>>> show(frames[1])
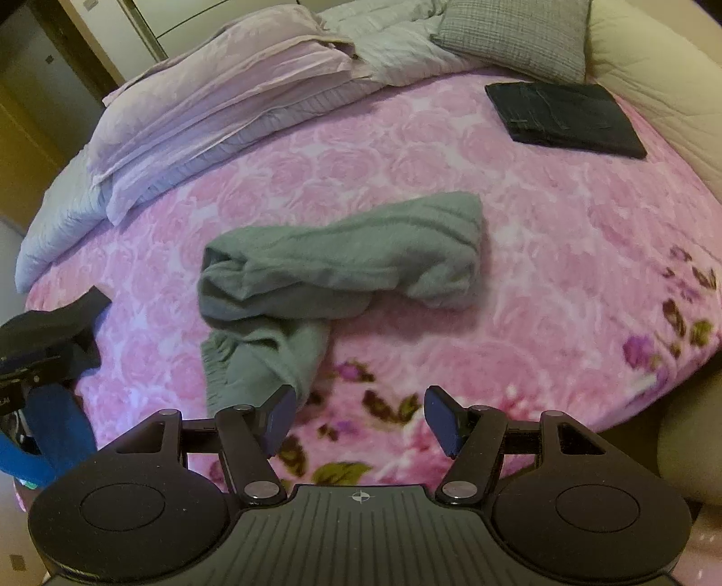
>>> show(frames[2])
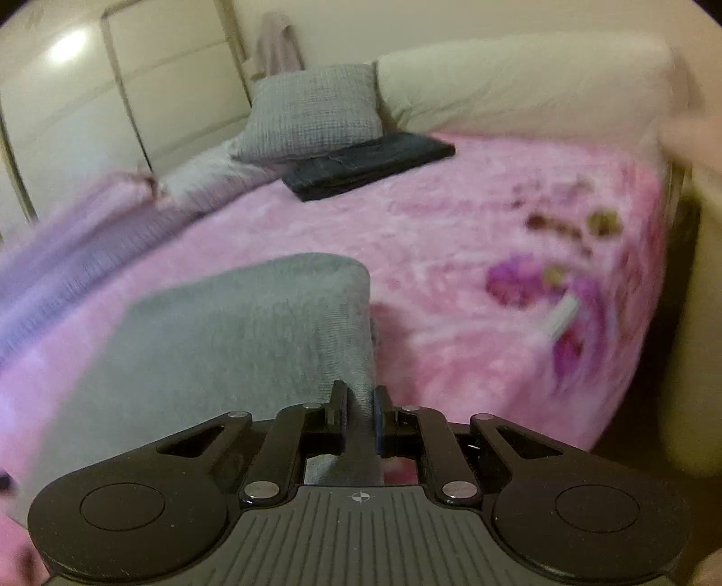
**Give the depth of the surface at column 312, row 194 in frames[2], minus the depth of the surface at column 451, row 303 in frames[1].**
7 inches

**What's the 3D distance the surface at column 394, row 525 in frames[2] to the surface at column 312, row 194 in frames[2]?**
approximately 24 inches

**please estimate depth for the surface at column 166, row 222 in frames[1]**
approximately 27 inches

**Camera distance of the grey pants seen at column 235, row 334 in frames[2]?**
approximately 7 inches

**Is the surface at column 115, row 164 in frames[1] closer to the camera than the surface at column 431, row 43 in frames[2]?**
yes

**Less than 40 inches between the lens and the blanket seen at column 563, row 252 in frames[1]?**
yes

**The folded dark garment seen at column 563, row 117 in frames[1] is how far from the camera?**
approximately 20 inches

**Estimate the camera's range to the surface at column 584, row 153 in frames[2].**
approximately 17 inches

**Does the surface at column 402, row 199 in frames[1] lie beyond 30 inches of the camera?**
no

